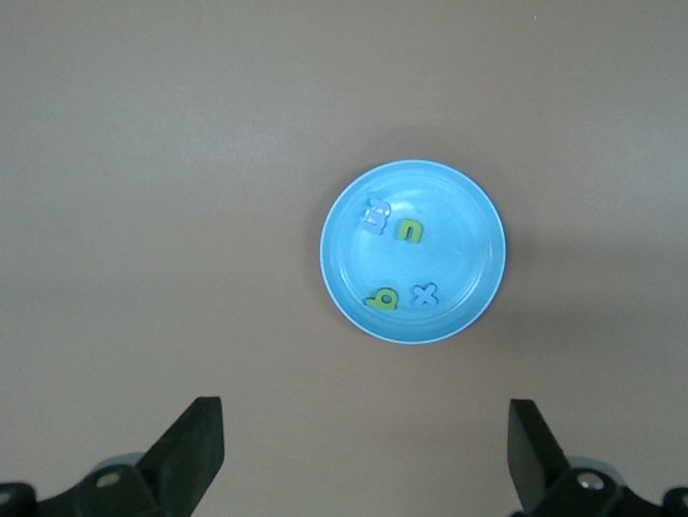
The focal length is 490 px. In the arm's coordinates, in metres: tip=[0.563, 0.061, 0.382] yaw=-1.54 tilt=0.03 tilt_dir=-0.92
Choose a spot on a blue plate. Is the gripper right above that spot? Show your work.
Blue plate: pixel (412, 249)
Going straight down, the gripper lands at: (379, 273)
Error right in the image ≈ 0.038 m
Error up in the image ≈ 0.027 m
Image right, in the arm's axes = (cos(yaw), sin(yaw)) = (cos(-1.54), sin(-1.54)) = (0.031, -1.000)
Image up, in the arm's axes = (-sin(yaw), cos(yaw)) = (1.000, 0.031)
Move = error right · image right + error up · image up = 0.038 · (0.031, -1.000) + 0.027 · (1.000, 0.031) = (0.028, -0.037) m
Goal = tip + move = (0.563, 0.061) + (0.028, -0.037) = (0.591, 0.024) m
Distance to move = √(0.028² + (-0.037)²) = 0.046 m
Lined up (within 0.02 m)? 0.046 ≥ 0.02, so no
